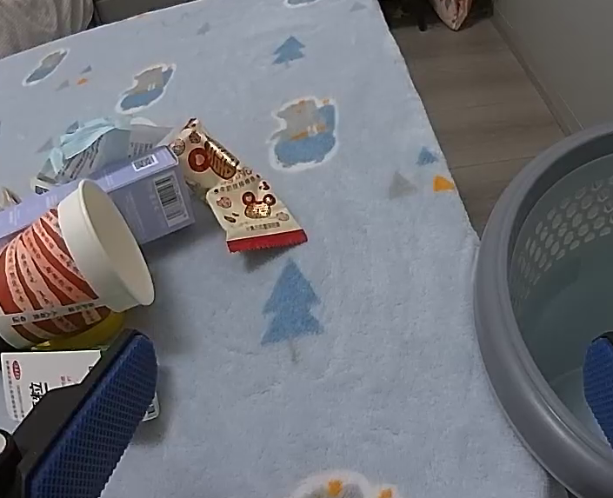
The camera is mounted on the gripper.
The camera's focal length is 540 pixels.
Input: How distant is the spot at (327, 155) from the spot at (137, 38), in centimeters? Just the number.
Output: 37.5
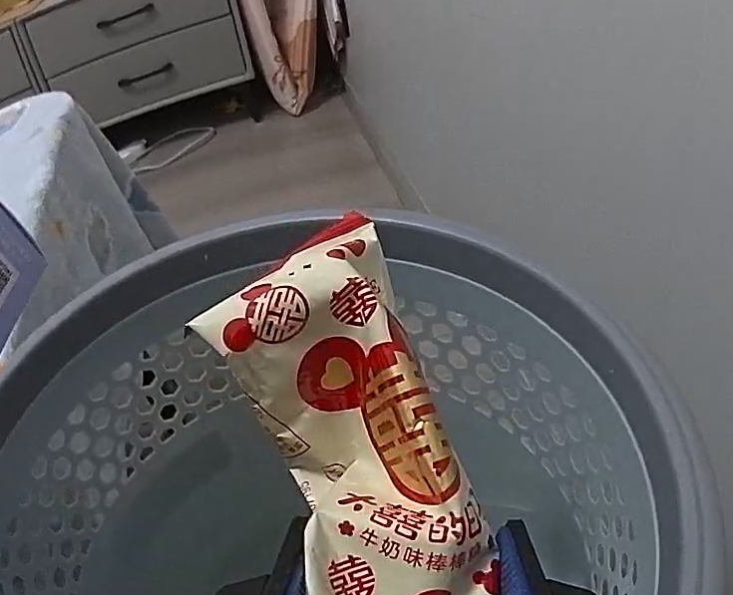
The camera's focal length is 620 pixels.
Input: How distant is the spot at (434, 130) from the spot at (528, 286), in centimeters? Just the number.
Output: 61.0
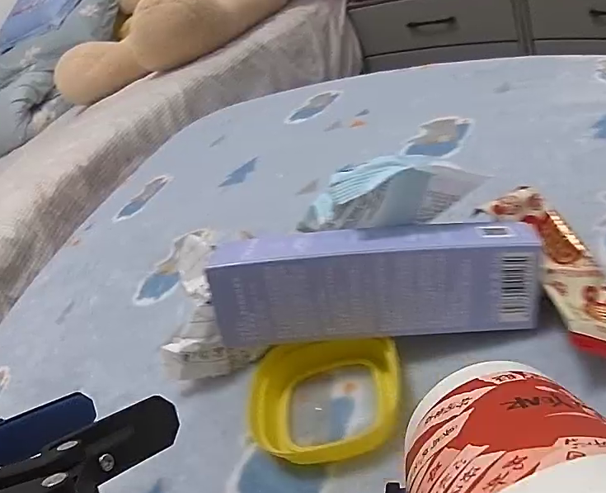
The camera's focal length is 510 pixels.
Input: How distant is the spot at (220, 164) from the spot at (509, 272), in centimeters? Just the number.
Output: 40.9
